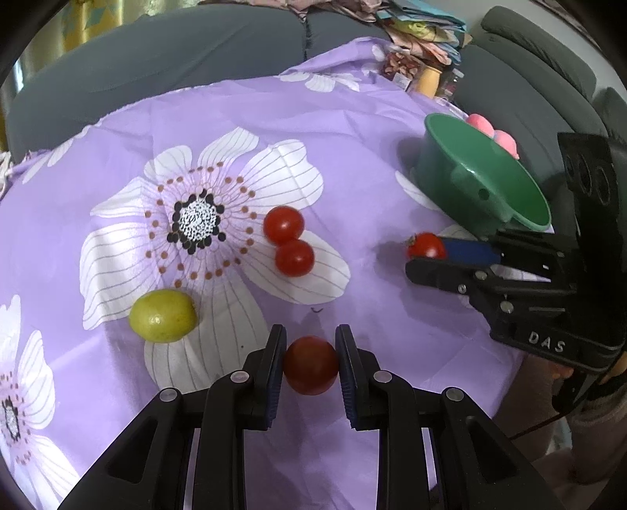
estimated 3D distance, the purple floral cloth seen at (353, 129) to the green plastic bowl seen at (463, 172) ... 18 centimetres
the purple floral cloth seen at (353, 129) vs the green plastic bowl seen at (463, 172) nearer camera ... the green plastic bowl
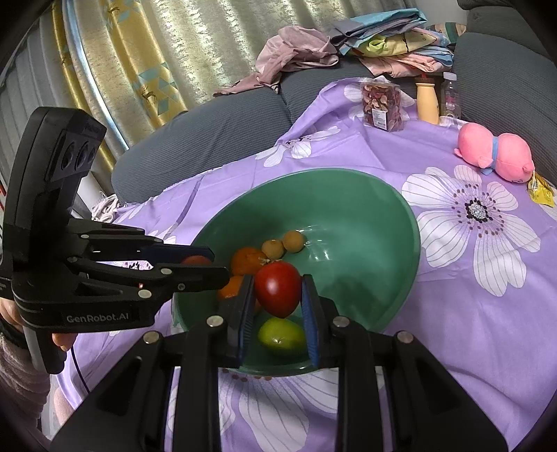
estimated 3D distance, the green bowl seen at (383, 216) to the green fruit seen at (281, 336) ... 14 centimetres
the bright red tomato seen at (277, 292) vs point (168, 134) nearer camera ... the bright red tomato seen at (277, 292)
